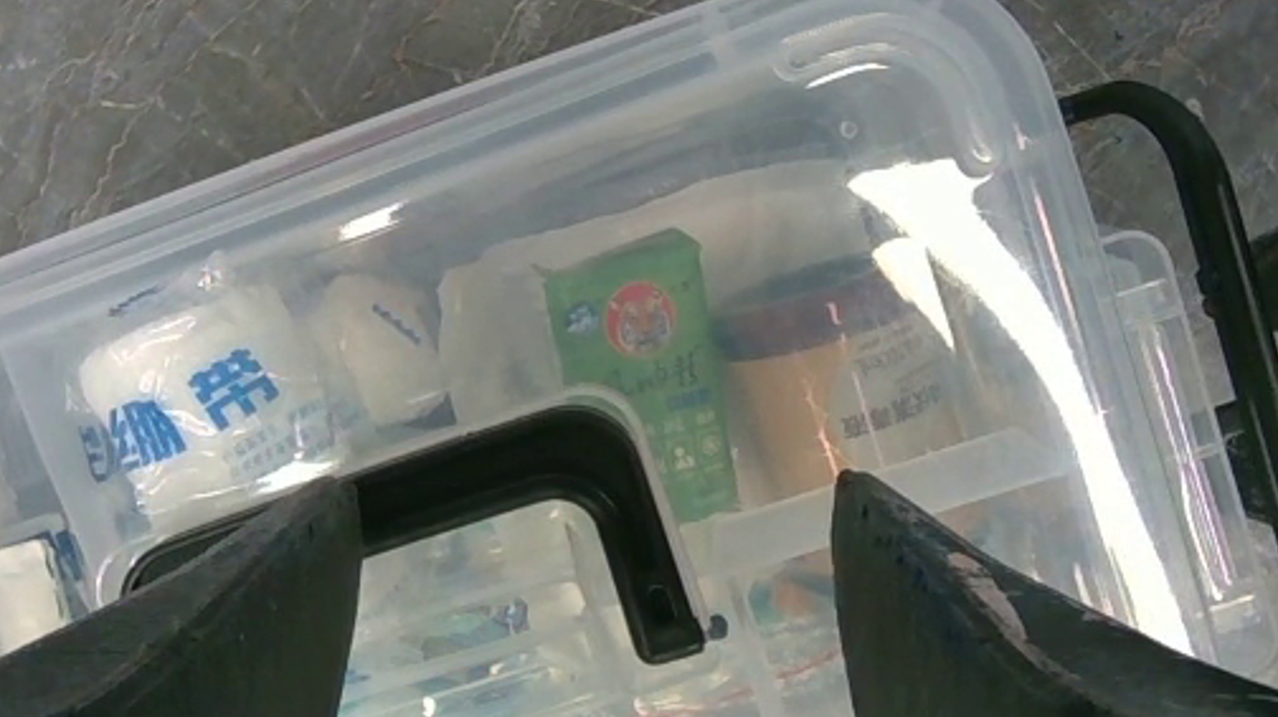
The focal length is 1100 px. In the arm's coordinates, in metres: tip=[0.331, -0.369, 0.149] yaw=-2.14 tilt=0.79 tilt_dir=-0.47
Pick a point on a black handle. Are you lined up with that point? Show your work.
Black handle: pixel (546, 457)
Going straight down, the gripper lands at: (591, 502)
Gap right in the image ≈ -0.006 m
Gap up in the image ≈ 0.006 m
Image right, in the arm's axes = (cos(yaw), sin(yaw)) = (cos(-2.14), sin(-2.14)) = (-0.539, -0.842)
Image up, in the arm's axes = (-sin(yaw), cos(yaw)) = (0.842, -0.539)
Move = gap right * image right + gap up * image up = -0.006 * (-0.539, -0.842) + 0.006 * (0.842, -0.539) = (0.008, 0.002) m
New position = tip + move = (0.331, -0.369) + (0.008, 0.002) = (0.339, -0.367) m
Length of the move = sqrt(0.008^2 + 0.002^2) = 0.008 m
Lined up (within 0.02 m)? 0.008 < 0.02, so yes
